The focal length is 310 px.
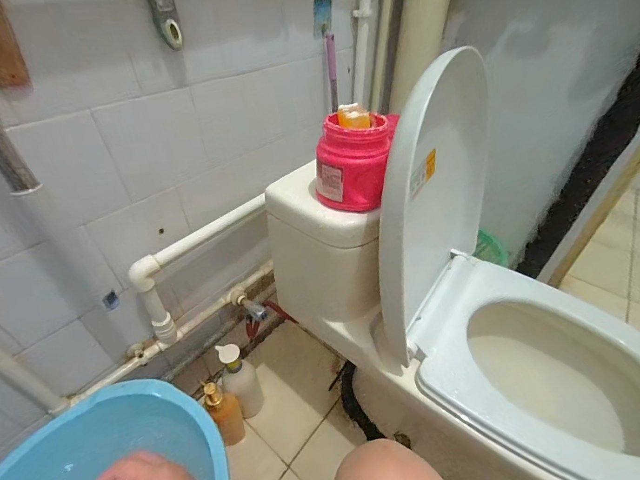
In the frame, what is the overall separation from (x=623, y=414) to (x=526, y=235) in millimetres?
594

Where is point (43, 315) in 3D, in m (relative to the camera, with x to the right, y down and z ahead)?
(-0.422, 0.115, 0.475)

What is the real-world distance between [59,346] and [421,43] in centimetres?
103.6

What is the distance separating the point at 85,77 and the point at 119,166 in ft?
0.400

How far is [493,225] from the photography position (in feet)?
3.580

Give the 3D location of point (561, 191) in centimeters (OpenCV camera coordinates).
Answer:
(68.8, -13.8, 88.5)

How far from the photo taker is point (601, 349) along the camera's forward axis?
547 millimetres

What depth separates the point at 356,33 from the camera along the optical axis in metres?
0.754

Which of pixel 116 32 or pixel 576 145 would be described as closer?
pixel 116 32

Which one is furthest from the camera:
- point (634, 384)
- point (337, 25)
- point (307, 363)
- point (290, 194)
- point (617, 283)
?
point (617, 283)

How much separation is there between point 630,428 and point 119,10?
1.021 meters

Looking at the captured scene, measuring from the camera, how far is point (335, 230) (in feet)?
1.367

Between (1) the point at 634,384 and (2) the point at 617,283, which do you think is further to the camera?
(2) the point at 617,283

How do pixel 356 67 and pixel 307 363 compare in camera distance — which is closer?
pixel 356 67

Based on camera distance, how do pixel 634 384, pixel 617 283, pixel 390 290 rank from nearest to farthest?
1. pixel 390 290
2. pixel 634 384
3. pixel 617 283

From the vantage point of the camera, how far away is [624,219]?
53.31 inches

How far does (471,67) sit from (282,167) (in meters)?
0.417

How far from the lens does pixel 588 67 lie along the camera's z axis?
71.5cm

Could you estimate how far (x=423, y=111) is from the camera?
0.316m

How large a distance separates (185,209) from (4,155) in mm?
286

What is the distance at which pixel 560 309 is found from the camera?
1.933 feet

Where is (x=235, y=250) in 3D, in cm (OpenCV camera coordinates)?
(-20.9, 2.6, 76.4)

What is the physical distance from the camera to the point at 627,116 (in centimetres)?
69.8
